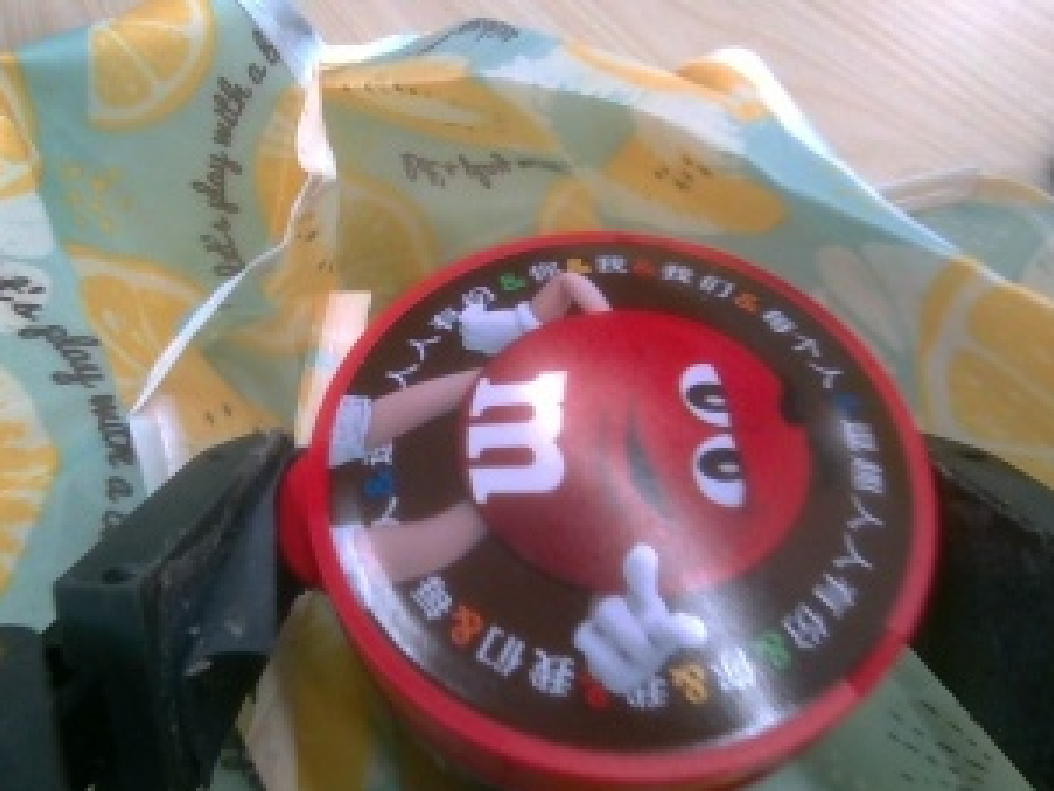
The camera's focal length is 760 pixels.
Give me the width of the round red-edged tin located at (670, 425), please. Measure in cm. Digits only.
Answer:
5.3
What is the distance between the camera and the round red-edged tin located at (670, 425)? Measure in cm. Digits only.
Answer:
6.7
